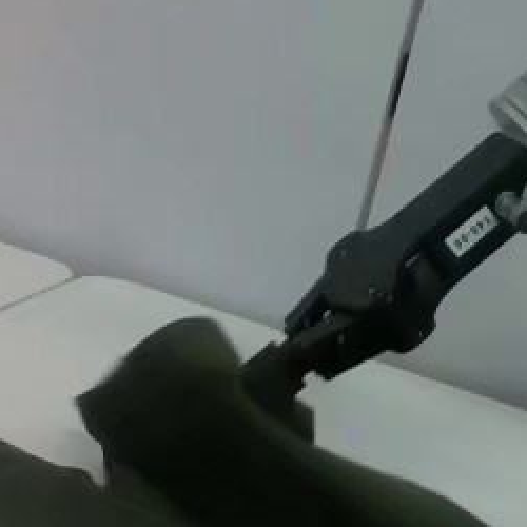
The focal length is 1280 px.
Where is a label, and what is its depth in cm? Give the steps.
Pixel: (479, 226)
Edges: (451, 247), (492, 214)
Size in pixels = sqrt((492 - 451)**2 + (247 - 214)**2) = 53 px
Actual size ~ 2.2 cm
Depth = focal length * actual size / size in pixels = 1280 * 2.2 / 53 = 53.1 cm
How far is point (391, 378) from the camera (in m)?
0.833
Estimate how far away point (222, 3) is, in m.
0.835
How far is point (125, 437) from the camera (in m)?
0.591
